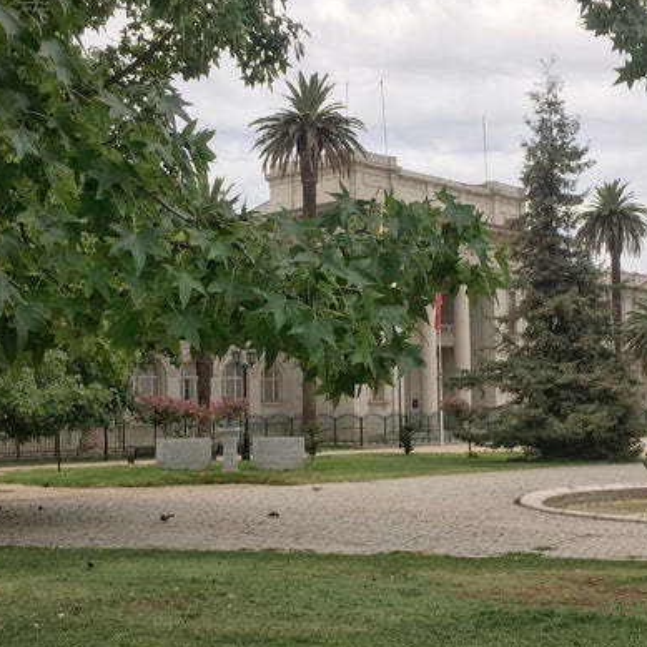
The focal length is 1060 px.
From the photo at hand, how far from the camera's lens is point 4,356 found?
3452 millimetres

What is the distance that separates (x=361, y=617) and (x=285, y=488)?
686 inches

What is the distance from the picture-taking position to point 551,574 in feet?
31.4

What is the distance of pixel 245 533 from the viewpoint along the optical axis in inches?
593

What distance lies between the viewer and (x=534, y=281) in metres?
40.1

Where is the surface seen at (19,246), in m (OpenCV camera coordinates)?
(-0.91, -0.23, 3.24)

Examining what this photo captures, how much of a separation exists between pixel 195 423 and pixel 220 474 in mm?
11944

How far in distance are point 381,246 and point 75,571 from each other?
756 cm

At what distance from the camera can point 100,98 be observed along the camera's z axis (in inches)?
133

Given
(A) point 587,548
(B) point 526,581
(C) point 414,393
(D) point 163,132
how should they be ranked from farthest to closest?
(C) point 414,393
(A) point 587,548
(B) point 526,581
(D) point 163,132

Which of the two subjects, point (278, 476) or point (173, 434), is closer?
point (278, 476)

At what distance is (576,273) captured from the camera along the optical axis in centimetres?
4010

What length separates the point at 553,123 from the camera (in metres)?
41.1

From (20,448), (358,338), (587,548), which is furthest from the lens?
(20,448)

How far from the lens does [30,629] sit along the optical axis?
745 cm

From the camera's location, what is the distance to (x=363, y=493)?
22835mm

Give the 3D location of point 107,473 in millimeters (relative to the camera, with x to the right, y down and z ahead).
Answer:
(-6072, 4217, 30003)

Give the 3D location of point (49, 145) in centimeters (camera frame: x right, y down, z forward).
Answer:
(-79, -51, 312)

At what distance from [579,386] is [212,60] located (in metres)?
29.3

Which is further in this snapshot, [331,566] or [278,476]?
[278,476]

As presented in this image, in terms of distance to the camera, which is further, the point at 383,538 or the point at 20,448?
the point at 20,448

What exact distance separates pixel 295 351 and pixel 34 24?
4.17 feet

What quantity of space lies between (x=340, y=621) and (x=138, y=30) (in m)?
8.15
